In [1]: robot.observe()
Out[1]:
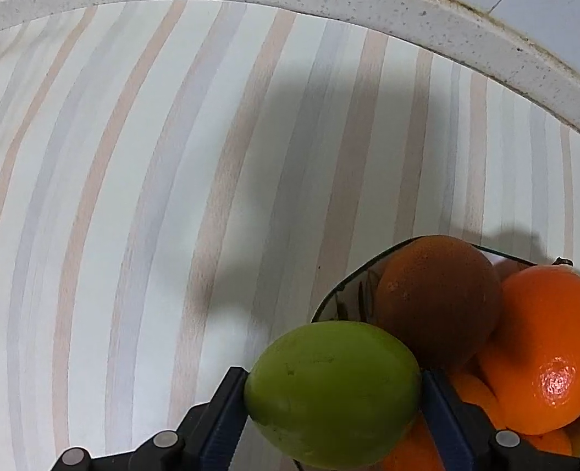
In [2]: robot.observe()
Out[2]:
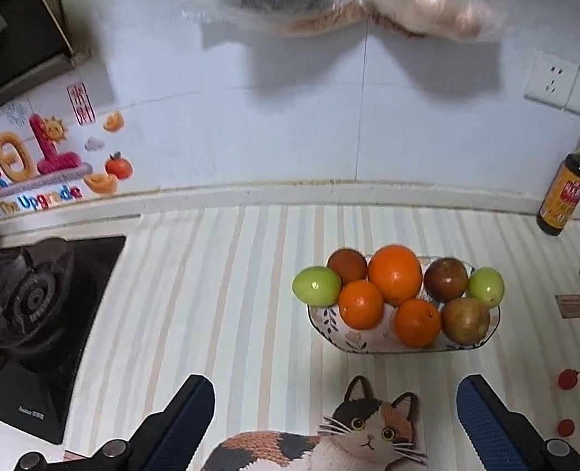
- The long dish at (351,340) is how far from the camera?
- 16.7 inches
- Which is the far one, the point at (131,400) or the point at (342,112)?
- the point at (342,112)
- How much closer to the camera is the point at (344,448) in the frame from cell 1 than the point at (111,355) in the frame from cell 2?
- 14.2 inches
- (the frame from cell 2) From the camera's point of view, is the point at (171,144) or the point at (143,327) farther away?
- the point at (171,144)
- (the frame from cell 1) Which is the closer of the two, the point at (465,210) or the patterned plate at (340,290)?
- the patterned plate at (340,290)
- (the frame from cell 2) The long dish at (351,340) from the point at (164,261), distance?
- 13.6 inches
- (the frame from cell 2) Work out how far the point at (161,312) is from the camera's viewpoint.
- 19.4 inches
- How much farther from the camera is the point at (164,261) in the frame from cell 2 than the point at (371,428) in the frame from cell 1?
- 18.9 inches
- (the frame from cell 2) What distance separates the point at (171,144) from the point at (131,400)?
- 16.5 inches
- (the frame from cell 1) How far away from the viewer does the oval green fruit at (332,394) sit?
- 3.4 inches
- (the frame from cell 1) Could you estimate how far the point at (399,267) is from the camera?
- 4.9 inches
